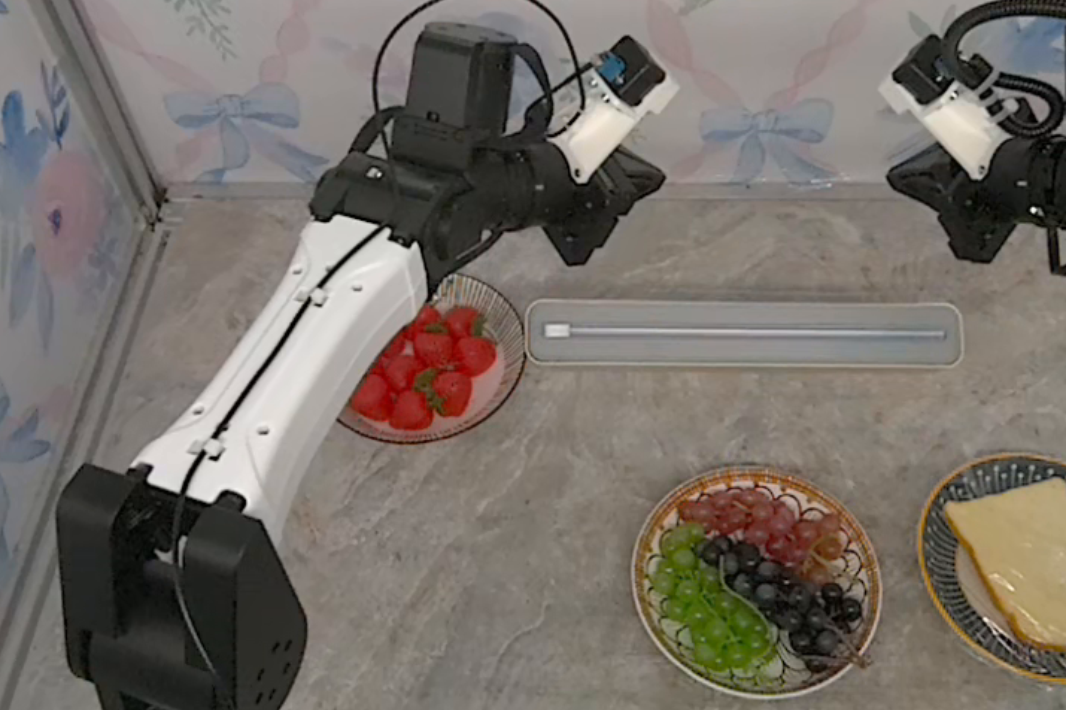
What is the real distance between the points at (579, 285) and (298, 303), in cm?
59.7
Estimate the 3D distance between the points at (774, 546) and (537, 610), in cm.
20.5
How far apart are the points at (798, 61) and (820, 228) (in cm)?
18.3
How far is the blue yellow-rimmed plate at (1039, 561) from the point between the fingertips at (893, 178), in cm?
34.7
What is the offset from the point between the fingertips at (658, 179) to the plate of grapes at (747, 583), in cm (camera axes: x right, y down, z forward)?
7.5, 31.7, 7.1
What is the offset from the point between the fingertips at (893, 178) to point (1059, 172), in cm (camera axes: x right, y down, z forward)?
6.6, 1.3, -14.5
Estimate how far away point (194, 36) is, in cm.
111.6
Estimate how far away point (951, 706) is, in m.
0.88
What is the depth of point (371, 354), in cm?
58.6
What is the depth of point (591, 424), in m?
1.05
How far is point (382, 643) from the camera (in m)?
0.91
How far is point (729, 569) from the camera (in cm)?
90.9
